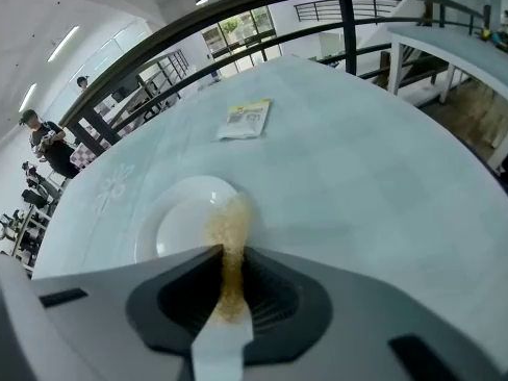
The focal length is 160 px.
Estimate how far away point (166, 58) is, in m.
2.97
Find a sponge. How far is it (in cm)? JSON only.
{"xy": [231, 231], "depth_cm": 10.9}
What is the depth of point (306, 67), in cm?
33.7
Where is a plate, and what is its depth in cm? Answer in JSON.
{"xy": [182, 216], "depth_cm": 19.7}
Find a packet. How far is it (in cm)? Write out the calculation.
Pixel: (247, 118)
Opposite edges: (219, 128), (266, 116)
Size in pixels = √((266 − 219)² + (128 − 116)²) = 49 px
Physical size ≈ 8.8 cm
Depth = focal length × physical size ÷ size in pixels = 160 × 8.8 ÷ 49 = 28.7 cm
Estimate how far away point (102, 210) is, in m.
0.29
